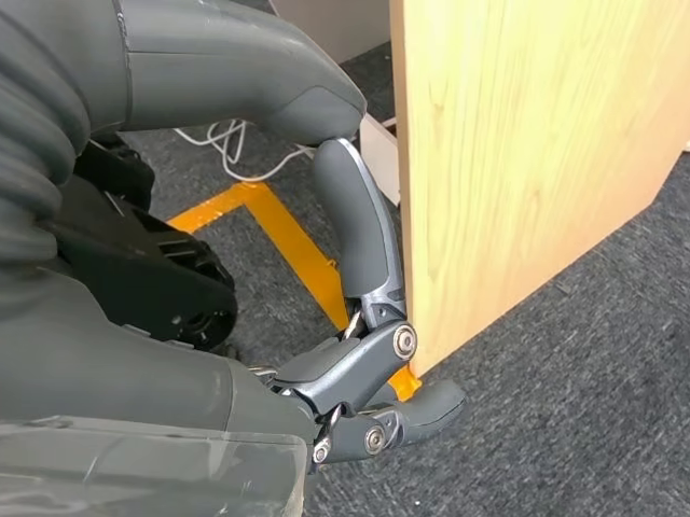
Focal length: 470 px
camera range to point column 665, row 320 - 80 cm
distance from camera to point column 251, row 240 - 102 cm
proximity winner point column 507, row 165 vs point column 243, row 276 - point column 507, row 165
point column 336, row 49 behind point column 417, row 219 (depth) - 93 cm
